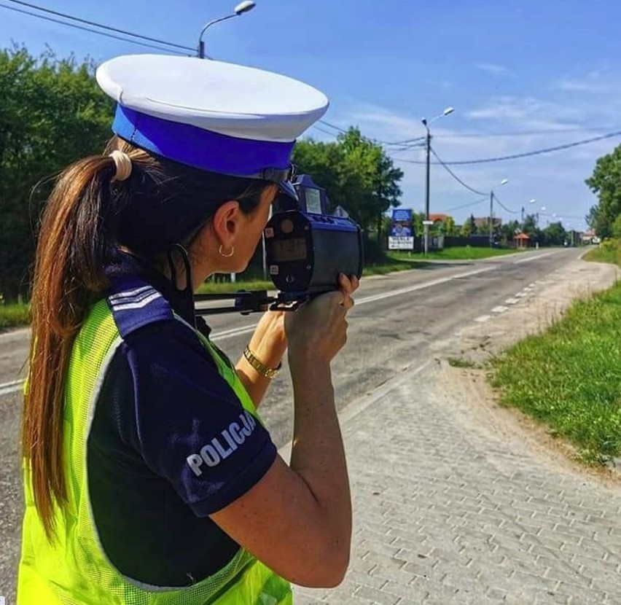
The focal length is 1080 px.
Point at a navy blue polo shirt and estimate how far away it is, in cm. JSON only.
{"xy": [165, 439], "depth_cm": 115.4}
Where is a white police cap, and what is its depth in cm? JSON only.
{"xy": [211, 111], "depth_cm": 122.9}
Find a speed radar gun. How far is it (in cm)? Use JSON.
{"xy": [300, 251], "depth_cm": 145.1}
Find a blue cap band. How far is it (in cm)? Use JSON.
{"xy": [204, 146], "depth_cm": 124.6}
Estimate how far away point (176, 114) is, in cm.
122.5
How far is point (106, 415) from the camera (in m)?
1.183
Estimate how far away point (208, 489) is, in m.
1.161
